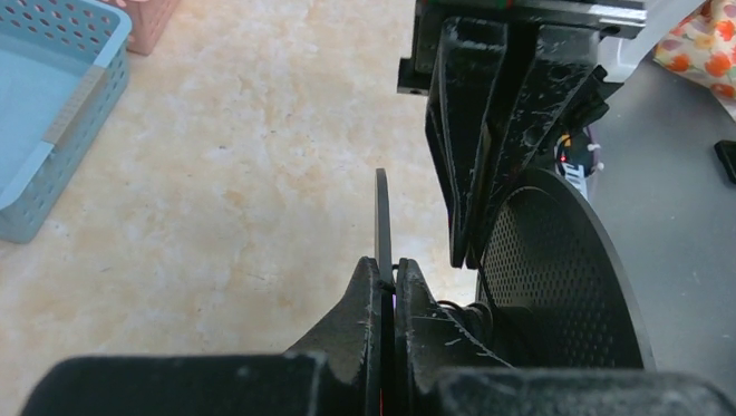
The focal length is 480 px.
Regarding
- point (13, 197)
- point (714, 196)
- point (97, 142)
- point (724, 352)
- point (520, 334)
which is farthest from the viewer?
point (714, 196)

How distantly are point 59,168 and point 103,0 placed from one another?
0.159 meters

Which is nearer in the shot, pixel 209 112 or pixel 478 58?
pixel 478 58

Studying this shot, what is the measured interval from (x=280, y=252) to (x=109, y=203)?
0.157 meters

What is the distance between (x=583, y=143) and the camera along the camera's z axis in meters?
0.630

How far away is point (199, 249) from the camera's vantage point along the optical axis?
1.460 ft

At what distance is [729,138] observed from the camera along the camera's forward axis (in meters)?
0.728

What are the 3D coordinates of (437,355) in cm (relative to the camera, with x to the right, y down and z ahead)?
(1.2, 2.4, 7.9)

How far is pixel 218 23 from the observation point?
0.562 meters

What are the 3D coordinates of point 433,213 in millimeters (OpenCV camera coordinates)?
(72, 6, 528)

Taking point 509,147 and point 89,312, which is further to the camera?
point 89,312

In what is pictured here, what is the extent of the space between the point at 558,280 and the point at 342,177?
14.46 inches

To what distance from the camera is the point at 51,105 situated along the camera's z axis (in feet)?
1.519

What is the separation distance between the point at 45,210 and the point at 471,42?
1.316 ft

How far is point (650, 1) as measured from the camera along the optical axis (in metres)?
0.419

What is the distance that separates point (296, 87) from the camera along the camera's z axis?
0.553m

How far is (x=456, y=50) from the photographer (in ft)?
0.538

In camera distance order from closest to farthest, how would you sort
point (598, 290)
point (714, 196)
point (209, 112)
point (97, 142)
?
1. point (598, 290)
2. point (97, 142)
3. point (209, 112)
4. point (714, 196)

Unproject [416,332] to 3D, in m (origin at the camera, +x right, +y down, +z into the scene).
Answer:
(0.009, 0.023, 0.089)

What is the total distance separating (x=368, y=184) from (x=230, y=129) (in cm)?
15.5

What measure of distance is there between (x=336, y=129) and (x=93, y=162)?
0.786ft

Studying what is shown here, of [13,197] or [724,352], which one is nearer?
[13,197]

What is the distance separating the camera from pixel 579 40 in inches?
6.25
